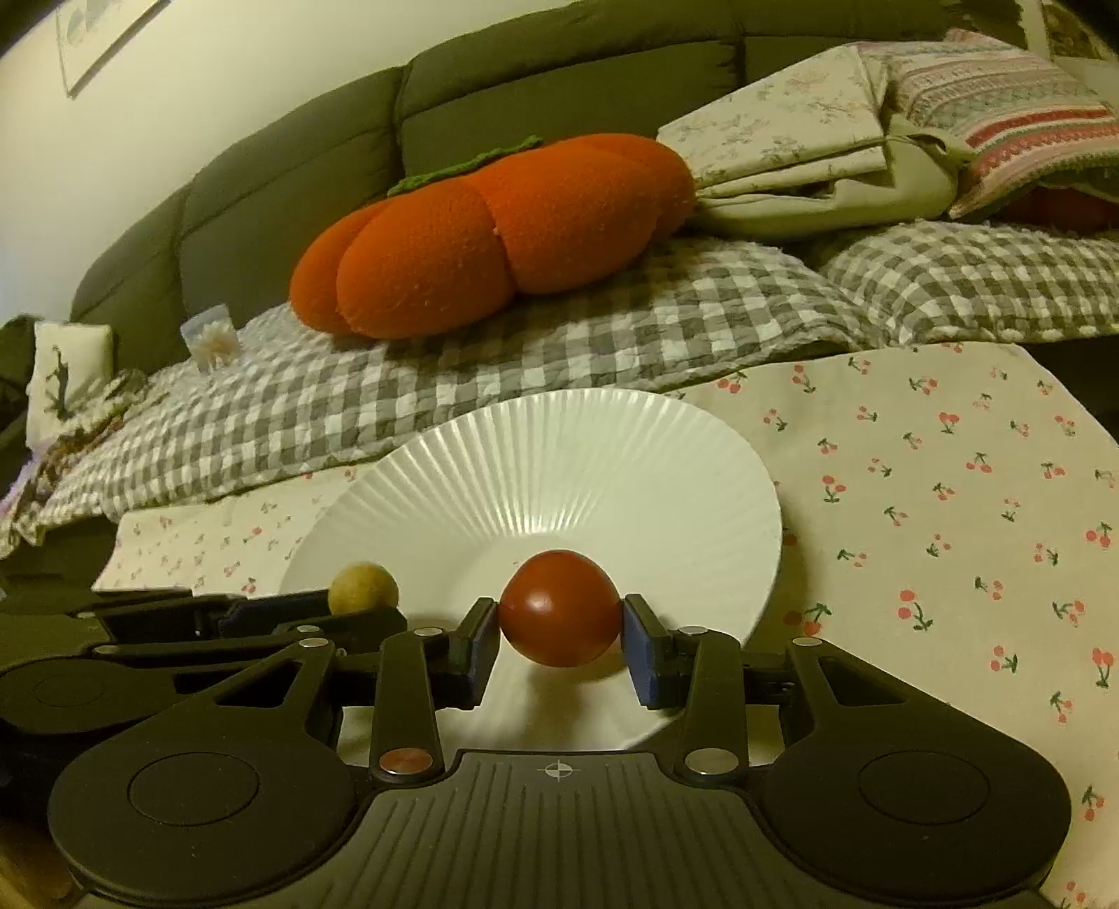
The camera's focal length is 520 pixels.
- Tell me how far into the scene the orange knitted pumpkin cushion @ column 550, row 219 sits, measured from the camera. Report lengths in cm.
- Approximately 30.2cm.
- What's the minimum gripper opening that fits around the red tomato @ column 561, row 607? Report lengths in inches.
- Approximately 1.3in.
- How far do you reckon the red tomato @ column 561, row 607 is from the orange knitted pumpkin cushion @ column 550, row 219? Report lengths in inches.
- Approximately 10.4in.
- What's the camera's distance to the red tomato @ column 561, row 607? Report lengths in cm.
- Approximately 13.1cm.
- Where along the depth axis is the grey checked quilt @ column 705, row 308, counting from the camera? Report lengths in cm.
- Approximately 32.4cm.
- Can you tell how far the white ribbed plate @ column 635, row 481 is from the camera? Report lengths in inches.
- Approximately 9.2in.
